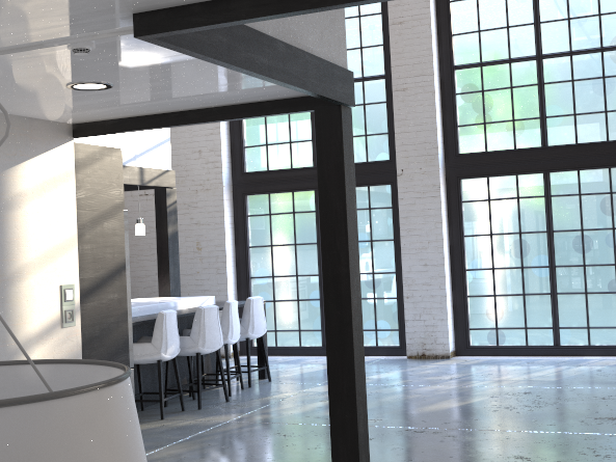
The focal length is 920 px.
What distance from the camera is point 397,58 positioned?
37.8ft

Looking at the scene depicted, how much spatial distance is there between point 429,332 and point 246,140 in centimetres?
369

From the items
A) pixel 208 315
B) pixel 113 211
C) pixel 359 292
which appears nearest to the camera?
pixel 359 292

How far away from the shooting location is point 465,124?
11.5m

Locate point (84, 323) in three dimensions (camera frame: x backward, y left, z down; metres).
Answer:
(-5.87, 1.42, 0.59)

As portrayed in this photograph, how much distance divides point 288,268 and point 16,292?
7.42 metres

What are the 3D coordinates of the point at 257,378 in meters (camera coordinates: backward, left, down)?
(-10.39, 0.57, 1.65)

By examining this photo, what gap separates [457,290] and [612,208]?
2.10m

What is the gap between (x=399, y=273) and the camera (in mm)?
11782

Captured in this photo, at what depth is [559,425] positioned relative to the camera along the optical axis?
7.04m

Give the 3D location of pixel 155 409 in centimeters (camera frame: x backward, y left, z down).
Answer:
(-866, 143, 167)

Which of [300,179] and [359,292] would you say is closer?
[359,292]

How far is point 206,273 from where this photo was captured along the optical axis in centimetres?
1261

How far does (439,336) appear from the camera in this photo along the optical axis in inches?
445

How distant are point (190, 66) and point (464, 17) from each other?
8.01m

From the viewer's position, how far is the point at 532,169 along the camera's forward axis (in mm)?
11103

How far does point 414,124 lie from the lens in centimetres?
1142

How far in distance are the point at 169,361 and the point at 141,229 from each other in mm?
1807

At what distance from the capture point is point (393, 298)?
11871 mm

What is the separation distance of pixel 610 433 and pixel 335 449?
8.88ft

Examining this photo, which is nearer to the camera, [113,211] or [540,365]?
[113,211]

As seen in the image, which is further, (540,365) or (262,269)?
(262,269)

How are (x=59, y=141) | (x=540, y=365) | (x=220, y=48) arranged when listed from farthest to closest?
(x=540, y=365) → (x=59, y=141) → (x=220, y=48)
